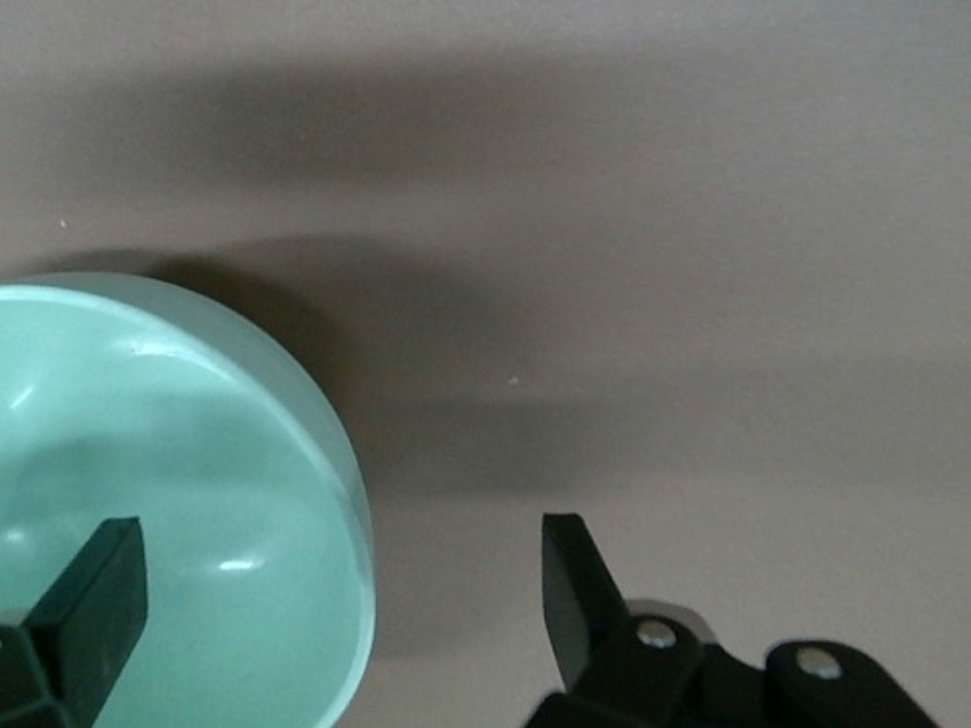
Question: fingertips to the green bowl at (5, 417), full move in tool frame pls
A rough figure will do.
Answer: Left: 10 centimeters; up: 1 centimeter; forward: 5 centimeters

